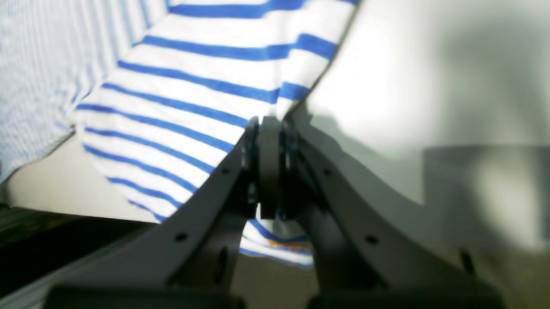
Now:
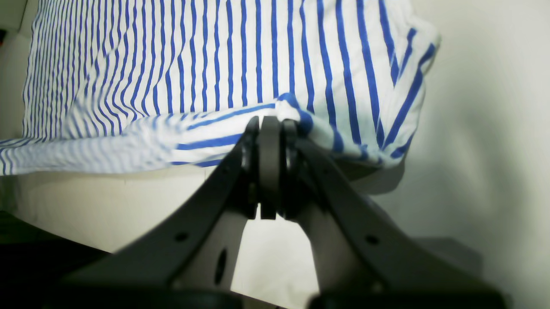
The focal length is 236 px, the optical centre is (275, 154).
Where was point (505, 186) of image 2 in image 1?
out of view
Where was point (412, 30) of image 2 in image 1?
out of view
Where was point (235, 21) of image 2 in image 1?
out of view
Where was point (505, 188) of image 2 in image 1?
out of view
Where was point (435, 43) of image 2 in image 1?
out of view
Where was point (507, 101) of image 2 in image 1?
out of view
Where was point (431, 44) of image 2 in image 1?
out of view
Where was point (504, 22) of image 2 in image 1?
out of view
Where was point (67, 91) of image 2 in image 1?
out of view
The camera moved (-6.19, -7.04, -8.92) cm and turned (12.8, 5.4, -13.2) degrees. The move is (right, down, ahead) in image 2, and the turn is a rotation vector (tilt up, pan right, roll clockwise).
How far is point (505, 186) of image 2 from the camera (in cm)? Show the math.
In image 1: out of view, so can't triangulate
Estimated depth ≈ 16.2 cm
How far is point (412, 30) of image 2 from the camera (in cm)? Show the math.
In image 1: out of view, so can't triangulate
Estimated depth ≈ 18.7 cm
